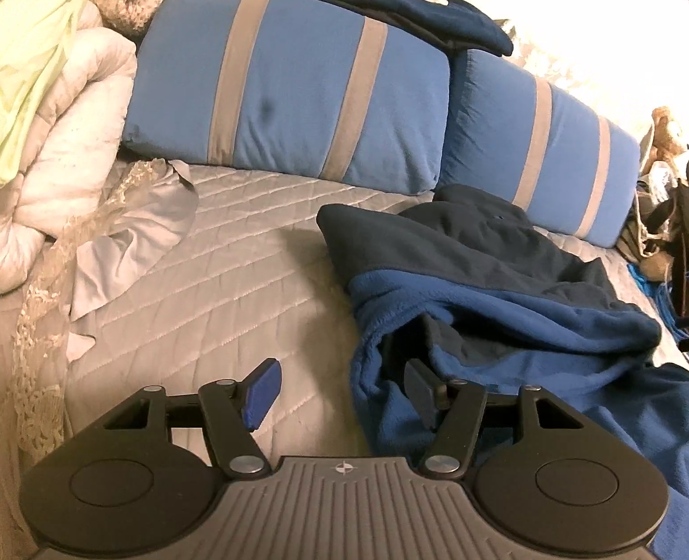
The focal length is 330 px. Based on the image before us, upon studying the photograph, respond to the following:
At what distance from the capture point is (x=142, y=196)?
379 millimetres

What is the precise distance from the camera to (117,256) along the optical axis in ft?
0.96

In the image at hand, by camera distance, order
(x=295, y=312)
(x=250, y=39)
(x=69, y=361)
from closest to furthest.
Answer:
(x=69, y=361)
(x=295, y=312)
(x=250, y=39)

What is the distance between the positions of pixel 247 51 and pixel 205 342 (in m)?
0.41

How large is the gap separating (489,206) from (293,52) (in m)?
0.38

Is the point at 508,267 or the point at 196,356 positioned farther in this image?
the point at 508,267

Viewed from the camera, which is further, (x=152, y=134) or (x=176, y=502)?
(x=152, y=134)

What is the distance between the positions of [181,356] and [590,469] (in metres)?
0.27

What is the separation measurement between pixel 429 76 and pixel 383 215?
321 millimetres

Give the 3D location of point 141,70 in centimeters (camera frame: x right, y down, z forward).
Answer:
(-30.4, -31.8, 35.0)

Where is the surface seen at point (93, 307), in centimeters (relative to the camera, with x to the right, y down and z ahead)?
(-23.4, 2.3, 24.1)

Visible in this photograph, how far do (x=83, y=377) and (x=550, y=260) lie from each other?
58.8 cm

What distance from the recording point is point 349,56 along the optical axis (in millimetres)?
429

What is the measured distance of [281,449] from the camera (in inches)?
8.18

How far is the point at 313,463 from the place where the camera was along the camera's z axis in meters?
0.06

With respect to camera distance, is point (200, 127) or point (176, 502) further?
point (200, 127)

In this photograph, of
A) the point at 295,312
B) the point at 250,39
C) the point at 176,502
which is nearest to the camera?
the point at 176,502

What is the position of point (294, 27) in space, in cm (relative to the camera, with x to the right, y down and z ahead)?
(-7.5, -38.7, 39.1)

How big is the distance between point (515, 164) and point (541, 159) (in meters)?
0.06

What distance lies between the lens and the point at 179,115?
0.40m

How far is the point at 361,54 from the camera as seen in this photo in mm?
432

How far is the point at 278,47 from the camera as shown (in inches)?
15.64

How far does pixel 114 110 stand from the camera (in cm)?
32.0
